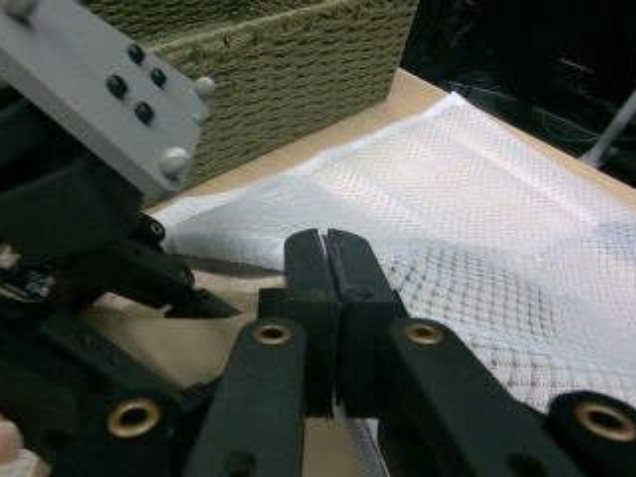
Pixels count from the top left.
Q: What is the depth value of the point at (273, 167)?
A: It's 0.373m away.
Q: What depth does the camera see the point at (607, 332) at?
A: 0.297m, roughly.
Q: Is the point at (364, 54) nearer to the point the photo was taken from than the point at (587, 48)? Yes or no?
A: yes
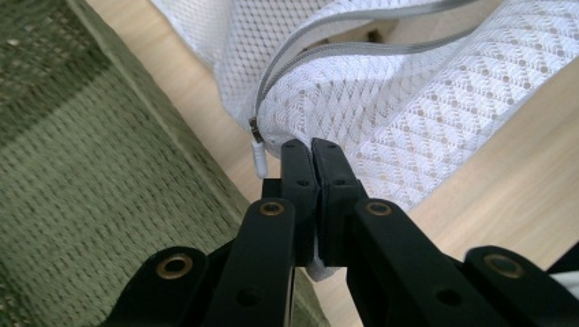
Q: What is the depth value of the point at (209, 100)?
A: It's 0.341m away.
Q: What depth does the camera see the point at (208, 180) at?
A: 0.215m, roughly.
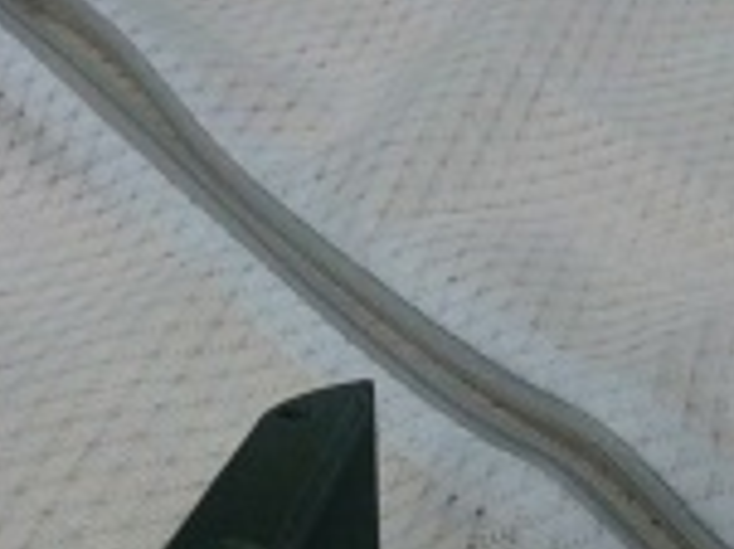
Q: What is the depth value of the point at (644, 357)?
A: It's 0.188m away.
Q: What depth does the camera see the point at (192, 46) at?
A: 0.260m, roughly.
